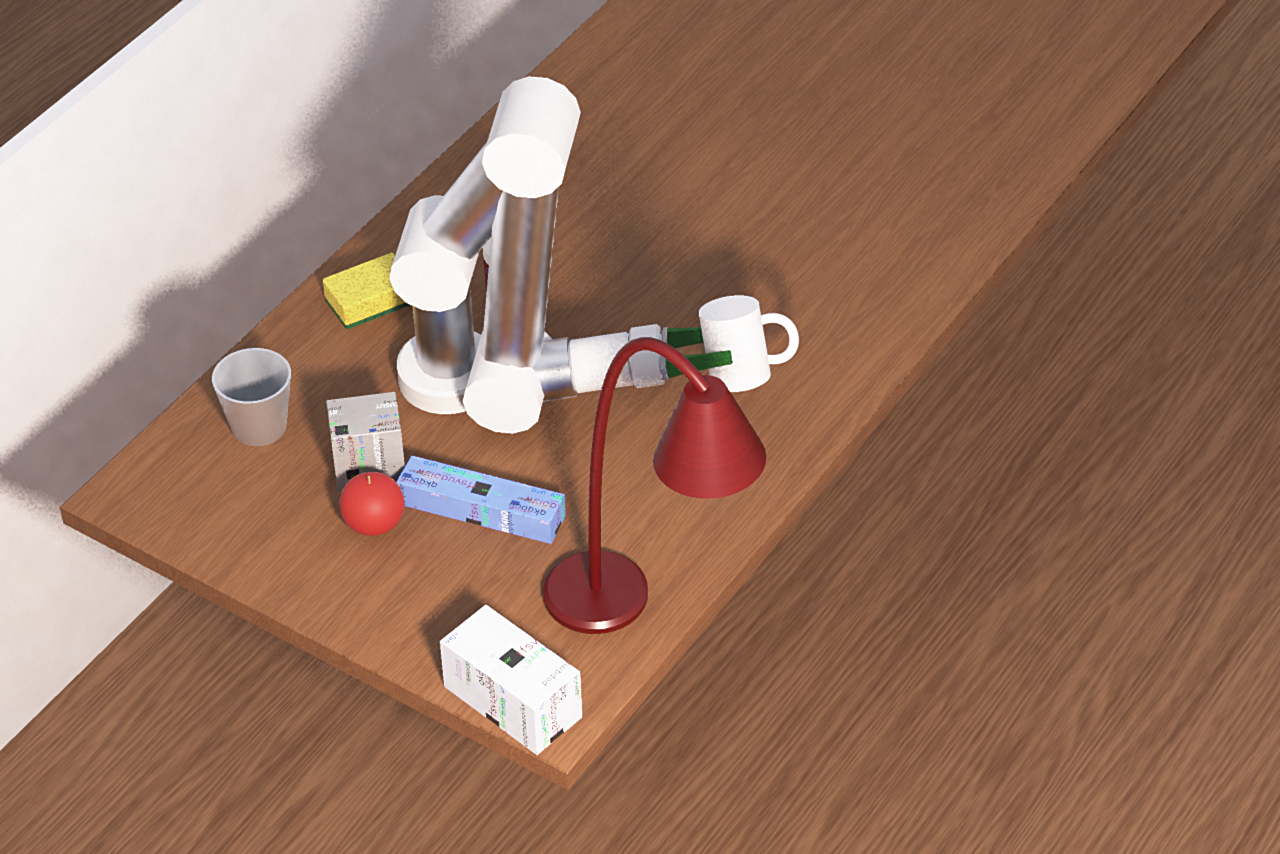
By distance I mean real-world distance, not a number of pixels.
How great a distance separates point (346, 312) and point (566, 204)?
32.7cm

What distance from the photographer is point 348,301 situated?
3.48 m

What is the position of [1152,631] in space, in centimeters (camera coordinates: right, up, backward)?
(66.4, -26.5, -395.0)

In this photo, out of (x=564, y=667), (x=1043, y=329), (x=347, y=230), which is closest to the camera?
(x=564, y=667)

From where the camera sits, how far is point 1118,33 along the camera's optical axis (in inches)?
151.86

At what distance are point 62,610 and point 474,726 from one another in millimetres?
934

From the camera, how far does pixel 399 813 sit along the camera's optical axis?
3.76m

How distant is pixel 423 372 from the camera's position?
3.40 metres

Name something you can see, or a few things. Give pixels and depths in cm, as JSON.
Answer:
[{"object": "cup", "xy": [254, 394], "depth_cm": 339.7}]

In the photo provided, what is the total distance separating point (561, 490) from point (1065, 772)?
85.7cm

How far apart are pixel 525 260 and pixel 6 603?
0.92 metres

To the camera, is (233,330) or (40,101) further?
(40,101)

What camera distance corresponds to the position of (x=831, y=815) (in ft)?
12.30

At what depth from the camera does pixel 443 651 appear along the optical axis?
3080 mm

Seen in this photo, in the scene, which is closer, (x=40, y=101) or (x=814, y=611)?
(x=814, y=611)

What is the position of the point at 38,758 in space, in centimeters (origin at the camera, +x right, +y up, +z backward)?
(-75.7, -41.7, -383.3)

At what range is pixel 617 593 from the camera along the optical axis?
3.19m

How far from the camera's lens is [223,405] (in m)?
3.33
